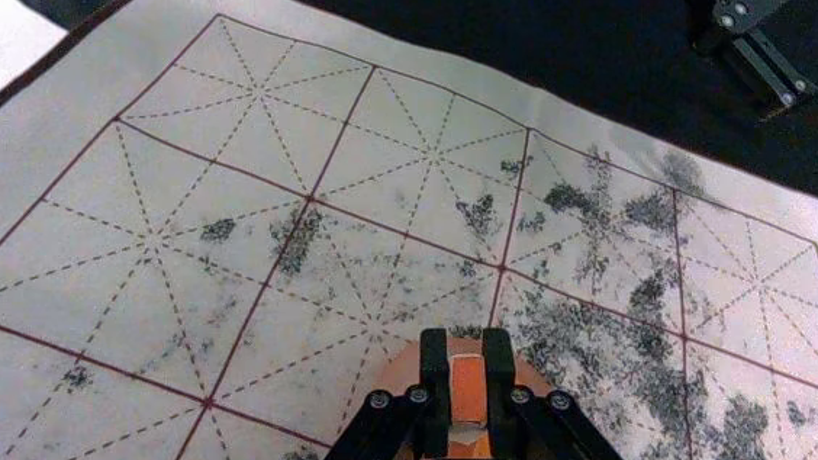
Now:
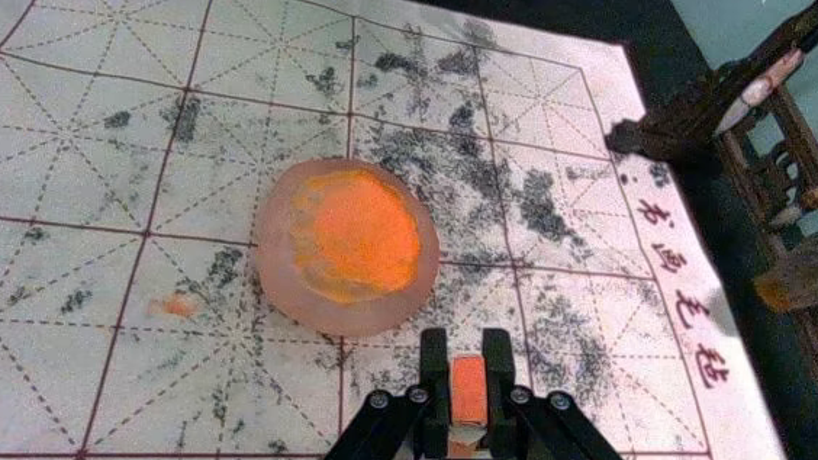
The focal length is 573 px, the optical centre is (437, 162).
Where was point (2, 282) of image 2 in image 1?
[12, 447]
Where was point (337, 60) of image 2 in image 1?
[499, 186]
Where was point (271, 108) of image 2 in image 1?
[405, 241]
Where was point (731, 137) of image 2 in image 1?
out of view
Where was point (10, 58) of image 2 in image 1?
[127, 129]
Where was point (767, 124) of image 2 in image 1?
out of view
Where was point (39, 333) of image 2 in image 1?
out of view
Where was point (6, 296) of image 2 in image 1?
out of view
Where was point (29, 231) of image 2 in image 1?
[72, 370]
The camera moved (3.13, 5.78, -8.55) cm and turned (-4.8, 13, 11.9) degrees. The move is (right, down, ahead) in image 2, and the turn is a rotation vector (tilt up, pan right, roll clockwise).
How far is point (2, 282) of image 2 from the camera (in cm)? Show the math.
Match in image 1: (12, 447)
Lens distortion: small
With the camera's turn undone = (12, 447) rotated by (4.8, -13, -11.9) degrees = (-121, 549)
Parallax in y = 549 - 282 = 267 px
Pixels from centre = 549 - 162 = 387 px
Depth = (focal length * move down - pixels from centre * move ahead) / parallax = (573 * 5.78 - 387 * (-8.55)) / 267 = (3311.94 - (-3308.85)) / 267 = 6620.79 / 267 = 24.8 cm
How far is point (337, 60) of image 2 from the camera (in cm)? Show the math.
Match in image 1: (499, 186)
Lens distortion: small
With the camera's turn undone = (499, 186) rotated by (4.8, -13, -11.9) degrees = (368, 138)
Parallax in y = 138 - 60 = 78 px
Pixels from centre = 138 - 162 = -24 px
Depth = (focal length * move down - pixels from centre * move ahead) / parallax = (573 * 5.78 - (-24) * (-8.55)) / 78 = (3311.94 - 205.2) / 78 = 3106.74 / 78 = 39.8 cm
